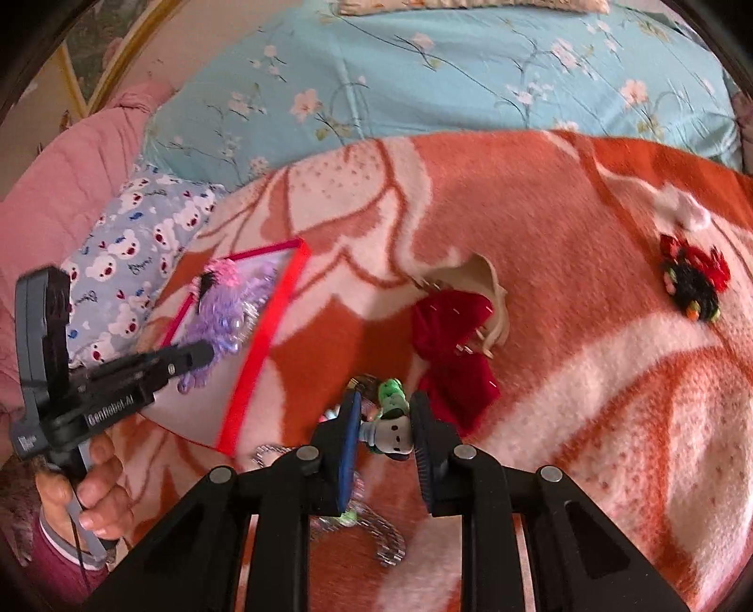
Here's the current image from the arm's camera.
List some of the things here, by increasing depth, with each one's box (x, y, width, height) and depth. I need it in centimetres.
silver chain bracelet: [251, 443, 155, 124], 14.9 cm
red velvet bow: [412, 290, 88, 146], 19.5 cm
pink hair tie: [190, 258, 51, 46], 38.4 cm

